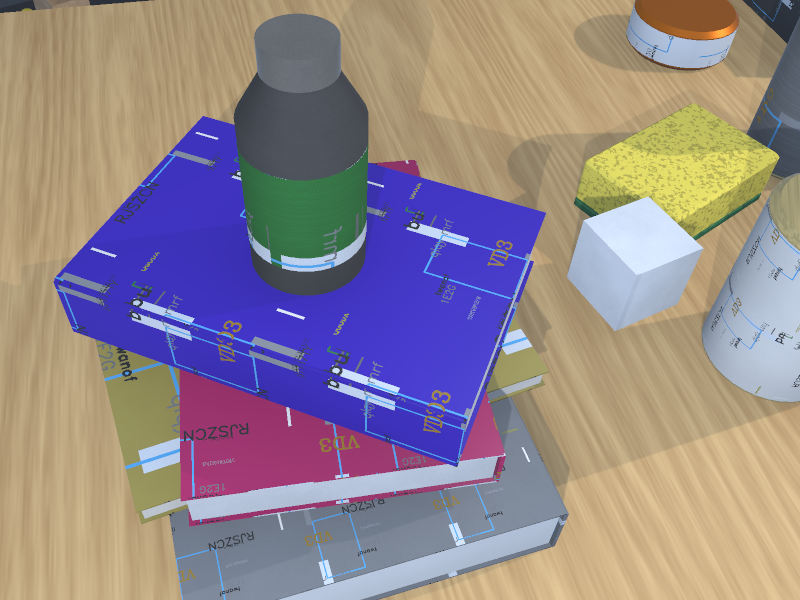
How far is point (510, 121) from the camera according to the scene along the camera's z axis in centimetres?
61.0

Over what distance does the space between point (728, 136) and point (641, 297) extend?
6.24 inches

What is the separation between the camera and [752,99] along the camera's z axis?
64.4 centimetres

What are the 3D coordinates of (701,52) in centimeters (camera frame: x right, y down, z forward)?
(24.1, -19.8, 65.0)

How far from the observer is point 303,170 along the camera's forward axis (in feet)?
0.973

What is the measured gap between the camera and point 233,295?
34.6cm

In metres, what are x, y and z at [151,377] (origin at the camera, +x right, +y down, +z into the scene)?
(-0.118, 0.037, 0.386)

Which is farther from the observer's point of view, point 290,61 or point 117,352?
point 117,352

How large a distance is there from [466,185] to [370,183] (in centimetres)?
17.4

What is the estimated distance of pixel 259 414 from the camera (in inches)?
13.72

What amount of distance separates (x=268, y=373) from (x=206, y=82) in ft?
1.181

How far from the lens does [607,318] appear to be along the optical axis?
482 mm

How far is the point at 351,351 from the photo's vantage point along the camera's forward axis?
1.081 feet

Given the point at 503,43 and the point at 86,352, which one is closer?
the point at 86,352

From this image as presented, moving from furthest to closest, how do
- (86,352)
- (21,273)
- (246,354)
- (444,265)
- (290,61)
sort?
(21,273), (86,352), (444,265), (246,354), (290,61)

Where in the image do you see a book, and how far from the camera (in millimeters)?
(328, 347), 330 millimeters

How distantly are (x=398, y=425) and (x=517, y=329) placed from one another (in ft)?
0.367

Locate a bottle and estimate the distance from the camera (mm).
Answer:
[303, 158], 292 mm

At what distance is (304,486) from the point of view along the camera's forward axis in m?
0.334
